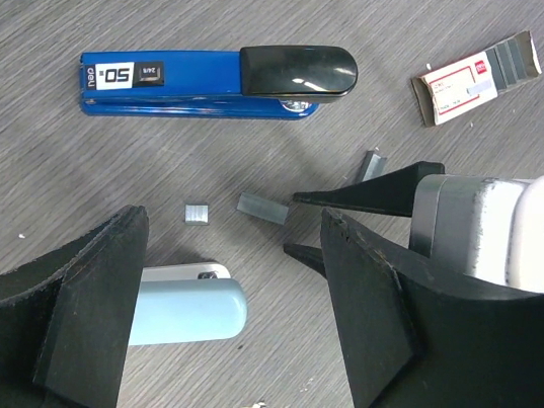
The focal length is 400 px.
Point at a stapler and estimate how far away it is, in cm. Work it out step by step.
Position in the image: (270, 81)
Opposite edges: (81, 82), (356, 82)
Span in the image = 356 - 81 = 275 px
Real span ≈ 14.1 cm
Depth = focal length · real span / span in the image = 400 · 14.1 / 275 = 20.5 cm
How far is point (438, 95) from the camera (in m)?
0.296
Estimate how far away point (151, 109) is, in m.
0.235
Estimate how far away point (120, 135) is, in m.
0.236
